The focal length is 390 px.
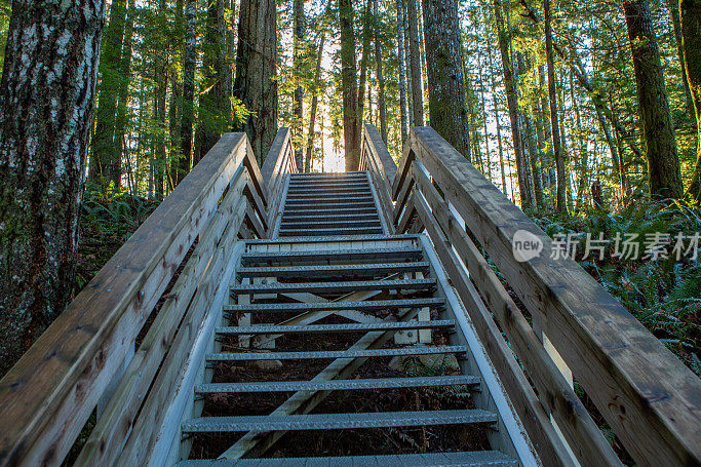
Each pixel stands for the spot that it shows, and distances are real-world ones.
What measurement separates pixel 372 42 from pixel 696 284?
14520mm

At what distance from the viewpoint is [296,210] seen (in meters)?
6.33

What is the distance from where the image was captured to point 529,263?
1.66 metres

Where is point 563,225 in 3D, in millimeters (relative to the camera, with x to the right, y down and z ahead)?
(2771, -101, 5285)

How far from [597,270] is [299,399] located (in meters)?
3.08

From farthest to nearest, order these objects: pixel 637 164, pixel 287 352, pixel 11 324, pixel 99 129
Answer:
pixel 637 164 > pixel 99 129 > pixel 287 352 > pixel 11 324

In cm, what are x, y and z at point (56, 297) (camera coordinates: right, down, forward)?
(-149, 32, 190)

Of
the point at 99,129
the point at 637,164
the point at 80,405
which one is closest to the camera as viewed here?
the point at 80,405

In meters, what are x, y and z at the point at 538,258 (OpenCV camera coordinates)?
(0.77, 0.10, 1.66)

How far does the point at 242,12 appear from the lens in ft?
23.8

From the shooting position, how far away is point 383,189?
6377mm

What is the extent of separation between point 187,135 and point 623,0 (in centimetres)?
811

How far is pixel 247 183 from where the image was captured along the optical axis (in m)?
4.10

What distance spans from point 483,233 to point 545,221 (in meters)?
4.00

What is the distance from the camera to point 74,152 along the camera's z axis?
1998 millimetres

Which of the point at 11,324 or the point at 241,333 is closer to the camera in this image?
the point at 11,324

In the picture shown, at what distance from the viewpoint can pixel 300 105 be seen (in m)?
18.0

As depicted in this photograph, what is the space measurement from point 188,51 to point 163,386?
7.86 metres

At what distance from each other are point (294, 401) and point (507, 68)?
43.5ft

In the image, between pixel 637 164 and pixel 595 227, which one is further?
pixel 637 164

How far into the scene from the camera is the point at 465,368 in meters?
2.48

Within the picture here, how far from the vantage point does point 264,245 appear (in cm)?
379

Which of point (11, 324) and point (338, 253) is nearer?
point (11, 324)
